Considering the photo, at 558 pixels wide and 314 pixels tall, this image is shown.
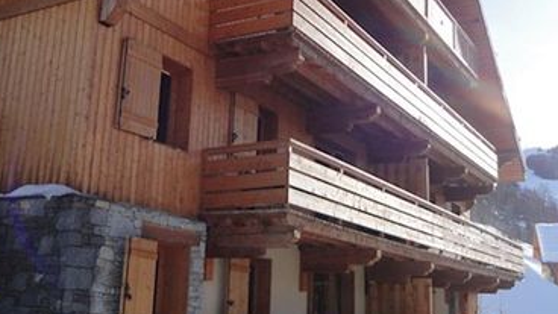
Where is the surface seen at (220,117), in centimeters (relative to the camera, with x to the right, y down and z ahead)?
(-101, -69, 1237)

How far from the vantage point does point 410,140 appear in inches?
682

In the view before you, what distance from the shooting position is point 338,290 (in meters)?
16.6

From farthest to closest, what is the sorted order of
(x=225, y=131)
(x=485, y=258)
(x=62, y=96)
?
(x=485, y=258), (x=225, y=131), (x=62, y=96)

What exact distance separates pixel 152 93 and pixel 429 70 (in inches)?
564

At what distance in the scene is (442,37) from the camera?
19.0m

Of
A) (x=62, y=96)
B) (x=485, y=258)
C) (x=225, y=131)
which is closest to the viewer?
(x=62, y=96)

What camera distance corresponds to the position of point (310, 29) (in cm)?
1165

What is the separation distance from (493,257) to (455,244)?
11.9 feet

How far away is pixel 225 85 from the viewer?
1228 centimetres

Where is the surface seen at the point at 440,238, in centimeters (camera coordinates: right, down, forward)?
(374, 190, 1616)

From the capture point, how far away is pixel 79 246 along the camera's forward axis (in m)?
9.07

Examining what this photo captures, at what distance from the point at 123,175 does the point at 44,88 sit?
1678 mm

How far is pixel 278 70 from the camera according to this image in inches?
463

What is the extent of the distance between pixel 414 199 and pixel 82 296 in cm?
805

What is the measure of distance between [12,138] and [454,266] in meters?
11.2

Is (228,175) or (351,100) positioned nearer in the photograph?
(228,175)

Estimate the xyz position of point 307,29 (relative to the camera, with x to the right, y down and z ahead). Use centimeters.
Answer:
(47, -209, 1154)

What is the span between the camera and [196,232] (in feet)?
35.7

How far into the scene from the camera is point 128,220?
9.72 metres

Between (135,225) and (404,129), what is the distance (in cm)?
835

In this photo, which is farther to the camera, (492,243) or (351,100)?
(492,243)

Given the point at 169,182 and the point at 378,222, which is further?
the point at 378,222
